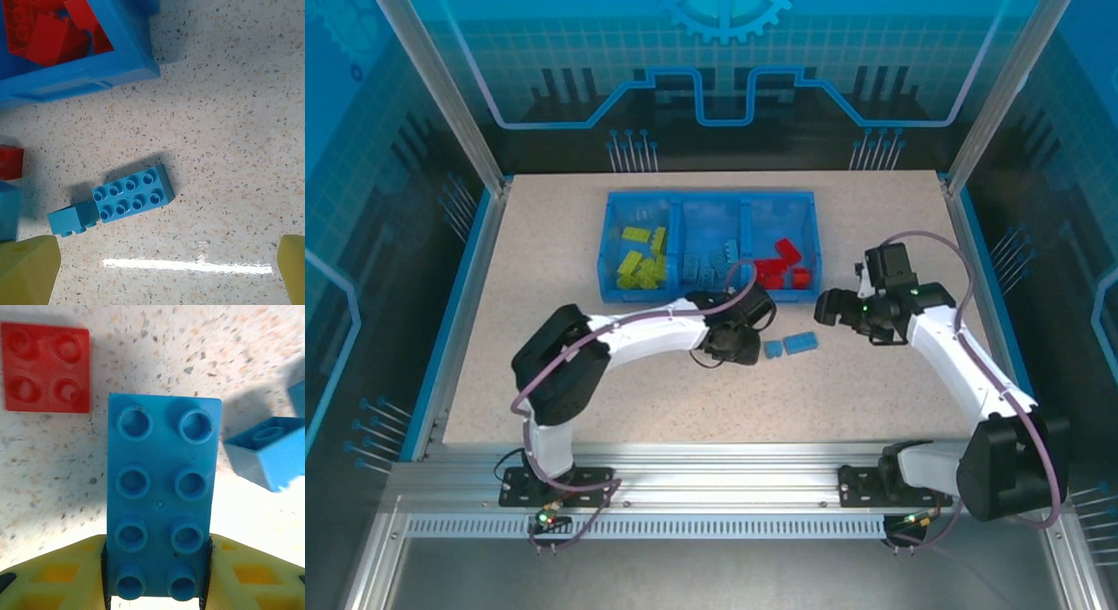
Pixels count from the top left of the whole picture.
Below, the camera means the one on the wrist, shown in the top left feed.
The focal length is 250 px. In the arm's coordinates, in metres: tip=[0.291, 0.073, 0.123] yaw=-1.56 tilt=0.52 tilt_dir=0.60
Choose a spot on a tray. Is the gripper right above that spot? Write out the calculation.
Tray: pixel (74, 76)
Where the gripper would land: (210, 192)
Gap right in the image ≈ -0.085 m
Gap up in the image ≈ 0.087 m
Image right, in the arm's axes = (cos(yaw), sin(yaw)) = (cos(-1.56), sin(-1.56)) = (0.011, -1.000)
Image up, in the arm's axes = (-sin(yaw), cos(yaw)) = (1.000, 0.011)
Move = gap right × image right + gap up × image up = -0.085 × (0.011, -1.000) + 0.087 × (1.000, 0.011) = (0.086, 0.086) m
Target = tip + move = (0.291, 0.073) + (0.086, 0.086) = (0.377, 0.159) m
Length of the move = √(0.086² + 0.086²) = 0.122 m
Lined up (within 0.02 m)? 0.122 ≥ 0.02, so no
